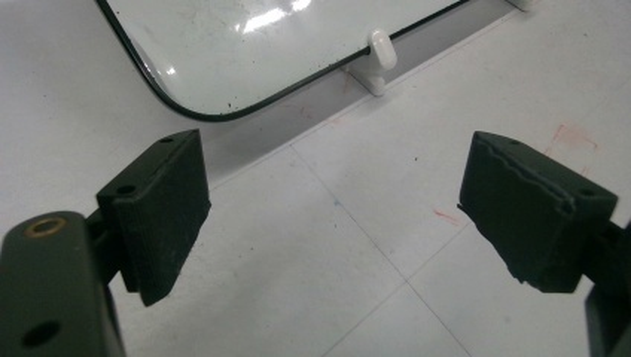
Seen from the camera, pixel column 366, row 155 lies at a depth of 184 mm.
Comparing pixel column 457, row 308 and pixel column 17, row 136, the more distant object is pixel column 17, row 136.
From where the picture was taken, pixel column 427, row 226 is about 166 mm away.
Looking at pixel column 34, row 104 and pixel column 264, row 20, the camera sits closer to pixel column 264, row 20.
